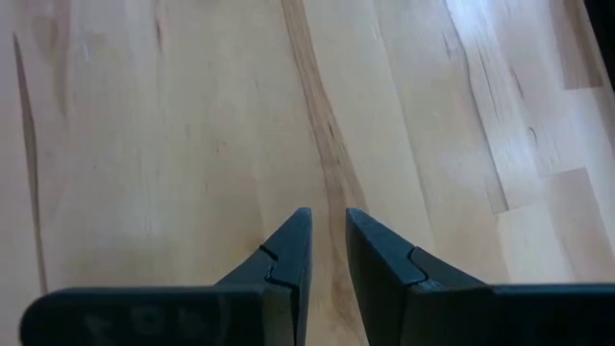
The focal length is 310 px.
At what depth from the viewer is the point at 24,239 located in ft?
0.394

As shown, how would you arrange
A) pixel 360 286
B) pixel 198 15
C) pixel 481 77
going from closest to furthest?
pixel 360 286
pixel 198 15
pixel 481 77

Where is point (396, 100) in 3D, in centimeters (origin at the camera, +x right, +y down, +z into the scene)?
(5.1, -4.1, 17.8)

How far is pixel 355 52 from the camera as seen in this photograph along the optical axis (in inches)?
6.91

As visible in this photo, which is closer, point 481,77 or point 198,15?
point 198,15

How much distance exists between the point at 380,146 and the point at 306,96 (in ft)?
0.158

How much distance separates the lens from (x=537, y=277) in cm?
18.6

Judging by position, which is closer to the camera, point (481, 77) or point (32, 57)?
point (32, 57)

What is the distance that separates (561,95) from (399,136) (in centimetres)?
13.6

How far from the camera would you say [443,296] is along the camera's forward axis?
45mm

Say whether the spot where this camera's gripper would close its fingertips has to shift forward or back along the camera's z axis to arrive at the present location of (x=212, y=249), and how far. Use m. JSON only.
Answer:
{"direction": "forward", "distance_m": 0.029}

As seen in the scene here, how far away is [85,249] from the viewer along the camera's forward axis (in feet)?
0.410

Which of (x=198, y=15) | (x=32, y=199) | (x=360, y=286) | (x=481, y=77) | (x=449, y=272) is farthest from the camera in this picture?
(x=481, y=77)

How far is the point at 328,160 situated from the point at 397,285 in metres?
0.105

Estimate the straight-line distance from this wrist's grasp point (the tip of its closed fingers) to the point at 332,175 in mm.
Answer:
54

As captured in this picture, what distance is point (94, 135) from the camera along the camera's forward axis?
0.436ft

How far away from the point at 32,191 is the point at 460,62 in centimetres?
23.1

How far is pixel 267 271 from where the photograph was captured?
64 mm

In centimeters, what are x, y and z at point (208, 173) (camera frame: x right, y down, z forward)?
(-4.5, 0.1, 14.3)

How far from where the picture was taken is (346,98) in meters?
0.170

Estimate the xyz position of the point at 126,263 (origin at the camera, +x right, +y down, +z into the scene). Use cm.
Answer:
(-7.4, 3.8, 12.8)

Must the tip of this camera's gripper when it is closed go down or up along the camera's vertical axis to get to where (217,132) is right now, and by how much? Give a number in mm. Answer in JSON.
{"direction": "up", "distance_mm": 37}

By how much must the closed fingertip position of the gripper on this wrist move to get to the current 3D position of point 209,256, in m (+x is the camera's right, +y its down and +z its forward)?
(-0.053, 0.019, 0.028)

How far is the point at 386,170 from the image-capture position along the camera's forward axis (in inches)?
6.66

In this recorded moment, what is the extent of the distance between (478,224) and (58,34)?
0.231 m

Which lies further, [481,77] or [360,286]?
[481,77]

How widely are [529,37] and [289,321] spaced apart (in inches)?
9.98
